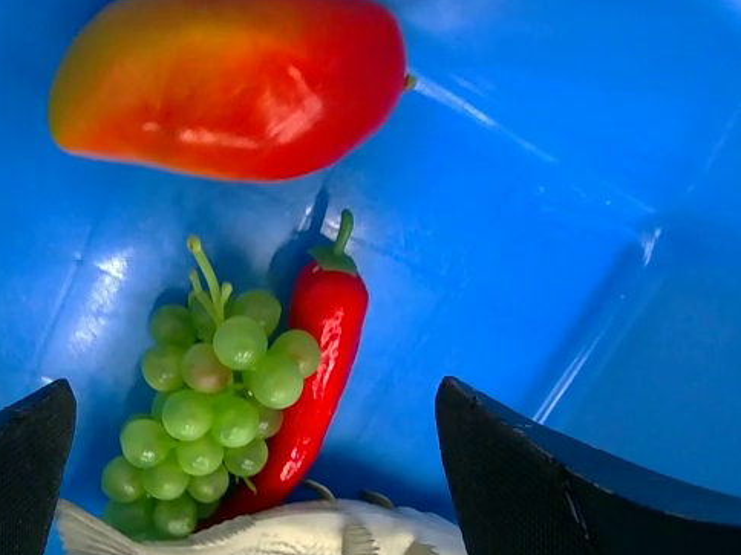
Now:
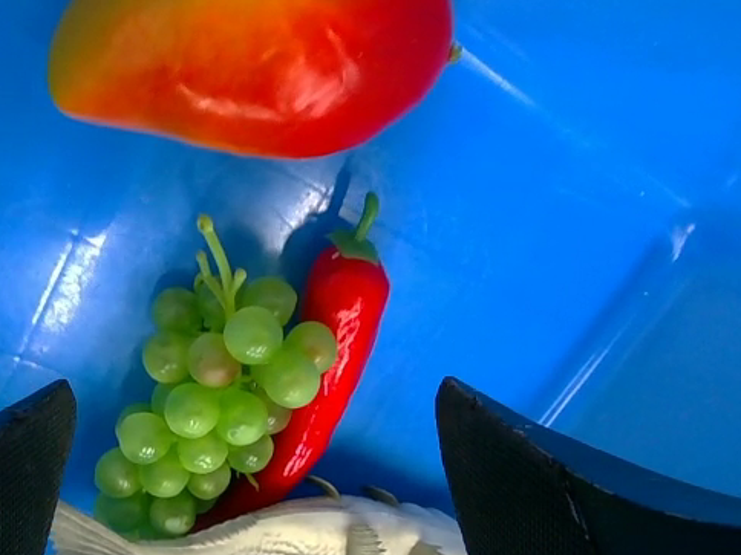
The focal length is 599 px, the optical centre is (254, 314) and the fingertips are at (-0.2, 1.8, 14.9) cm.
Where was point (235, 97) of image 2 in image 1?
[211, 128]
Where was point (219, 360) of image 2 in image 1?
[210, 366]
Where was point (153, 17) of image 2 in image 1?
[136, 63]
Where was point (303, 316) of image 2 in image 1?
[288, 325]
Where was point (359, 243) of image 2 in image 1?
[337, 257]
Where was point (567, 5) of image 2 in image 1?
[517, 37]
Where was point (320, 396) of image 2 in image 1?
[307, 399]
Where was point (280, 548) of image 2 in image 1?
[278, 548]
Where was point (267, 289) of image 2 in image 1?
[253, 301]
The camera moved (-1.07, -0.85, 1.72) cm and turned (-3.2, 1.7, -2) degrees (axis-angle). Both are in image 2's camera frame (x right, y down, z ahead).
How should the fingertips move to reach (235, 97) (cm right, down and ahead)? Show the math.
Same point in image 1: (211, 128)
Lens distortion: small
With the camera's turn undone = (211, 128) rotated by (3.2, -1.7, 2) degrees = (199, 88)
Shift in x = 199 - 235 = -36 px
Pixels from centre = 199 - 254 = -55 px
Depth = (focal length × move right - pixels from centre × move ahead) / shift = (599 × (-1.07) - (-55) × 1.72) / (-36) = (-640.93 - (-94.6)) / (-36) = -546.33 / (-36) = 15.2 cm
Right of the camera = (x - centre x) × depth / focal length = (235 - 254) × 15.2 / 599 = -0.5 cm
Down from the camera = (y - centre y) × depth / focal length = (97 - 314) × 15.2 / 599 = -5.5 cm
From the fingertips = (right, down, depth) - fingertips = (-0.5, -5.5, 15.2) - (-0.2, 1.8, 14.9) = (-0.3, -7.3, 0.3) cm
Between the fingers? no
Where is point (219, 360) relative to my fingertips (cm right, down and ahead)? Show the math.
Same point in image 1: (210, 366)
Lens distortion: small
With the camera's turn undone = (210, 366) rotated by (3.2, -1.7, 2) degrees = (191, 331)
Shift in y = 331 - 360 = -29 px
Pixels from centre = 331 - 314 = 17 px
Depth = (focal length × move down - pixels from centre × move ahead) / shift = (599 × (-0.85) - 17 × 1.72) / (-29) = (-509.15 - 29.24) / (-29) = -538.39 / (-29) = 18.6 cm
Right of the camera = (x - centre x) × depth / focal length = (219 - 254) × 18.6 / 599 = -1.1 cm
Down from the camera = (y - centre y) × depth / focal length = (360 - 314) × 18.6 / 599 = 1.4 cm
From the fingertips = (right, down, depth) - fingertips = (-1.1, 1.4, 18.6) - (-0.2, 1.8, 14.9) = (-0.9, -0.4, 3.7) cm
Between the fingers? no
